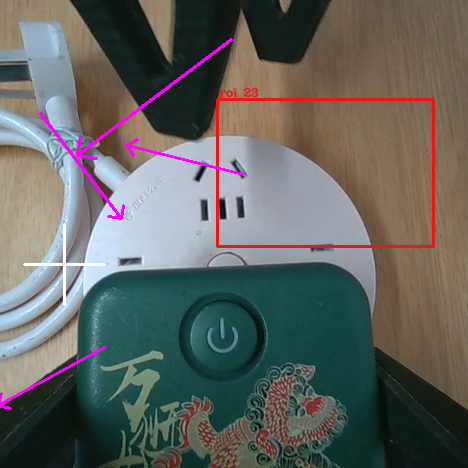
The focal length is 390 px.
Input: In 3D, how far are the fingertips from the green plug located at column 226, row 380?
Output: 2.8 centimetres
